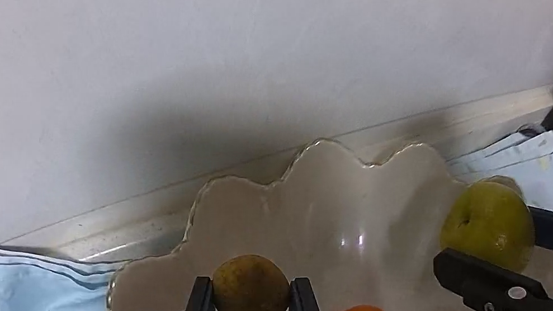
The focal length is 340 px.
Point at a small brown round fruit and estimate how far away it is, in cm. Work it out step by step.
Location: (250, 290)
Opposite edges: (213, 290), (288, 290)
Size in the image = 288 - 213 = 75 px
True size ~ 2.5 cm
Depth = focal length * true size / size in the image = 340 * 2.5 / 75 = 11.3 cm
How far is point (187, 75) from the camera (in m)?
0.132
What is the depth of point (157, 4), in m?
0.102
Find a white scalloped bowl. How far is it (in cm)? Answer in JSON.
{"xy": [350, 225], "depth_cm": 19.1}
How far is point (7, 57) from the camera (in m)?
0.091
